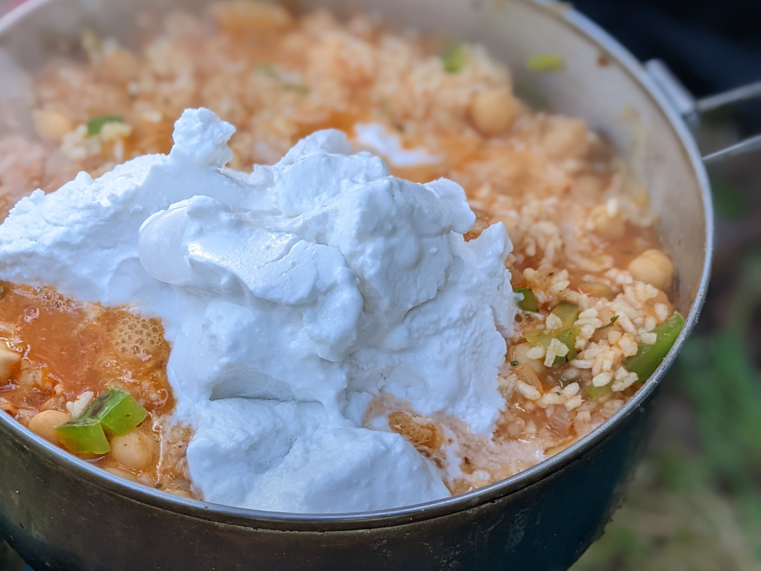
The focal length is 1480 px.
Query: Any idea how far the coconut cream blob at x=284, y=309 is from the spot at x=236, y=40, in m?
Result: Straight-line distance, the coconut cream blob at x=284, y=309 to the spot at x=236, y=40: 0.143 m.
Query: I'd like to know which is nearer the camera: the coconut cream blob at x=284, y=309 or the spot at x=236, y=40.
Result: In the depth comparison of the coconut cream blob at x=284, y=309 and the spot at x=236, y=40, the closer one is the coconut cream blob at x=284, y=309.
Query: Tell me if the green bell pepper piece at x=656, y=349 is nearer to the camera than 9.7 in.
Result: no
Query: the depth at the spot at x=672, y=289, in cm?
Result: Measured from the camera, the spot at x=672, y=289 is 38.1 cm away.
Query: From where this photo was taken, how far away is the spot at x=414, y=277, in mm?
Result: The spot at x=414, y=277 is at a depth of 336 mm.
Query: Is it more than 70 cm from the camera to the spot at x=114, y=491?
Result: no
